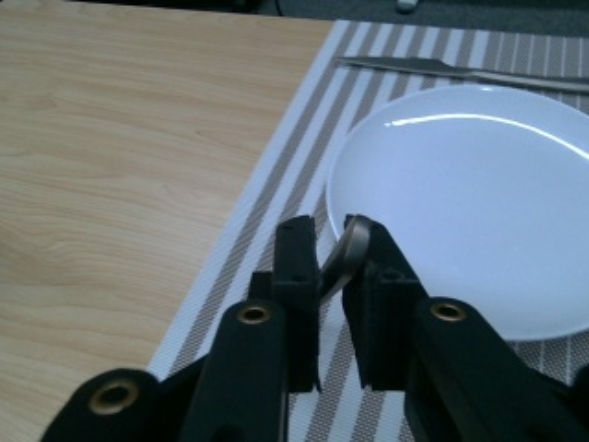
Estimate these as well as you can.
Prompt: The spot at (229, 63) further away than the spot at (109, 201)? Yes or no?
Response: Yes

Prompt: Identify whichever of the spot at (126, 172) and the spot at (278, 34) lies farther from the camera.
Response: spot at (278, 34)

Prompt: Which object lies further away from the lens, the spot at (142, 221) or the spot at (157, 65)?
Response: spot at (157, 65)

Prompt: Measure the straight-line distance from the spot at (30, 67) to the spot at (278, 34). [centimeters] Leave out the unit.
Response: 28.7

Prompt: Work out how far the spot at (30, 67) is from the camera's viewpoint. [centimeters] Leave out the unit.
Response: 45.2

